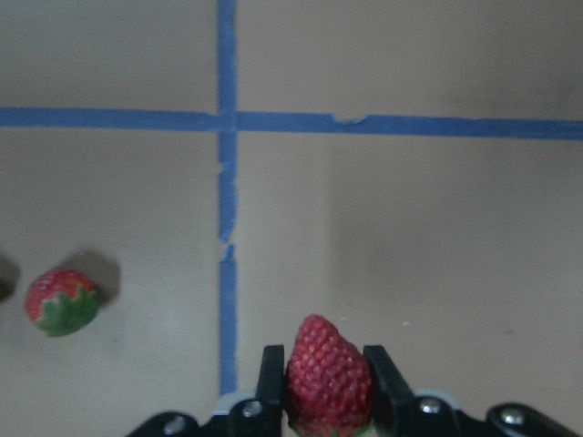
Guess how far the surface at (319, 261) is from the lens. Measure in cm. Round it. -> Approximately 22 cm.
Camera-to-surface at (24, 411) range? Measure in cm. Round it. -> Approximately 23 cm.
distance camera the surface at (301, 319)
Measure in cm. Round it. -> Approximately 23 cm.
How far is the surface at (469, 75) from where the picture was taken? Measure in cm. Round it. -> Approximately 21 cm.
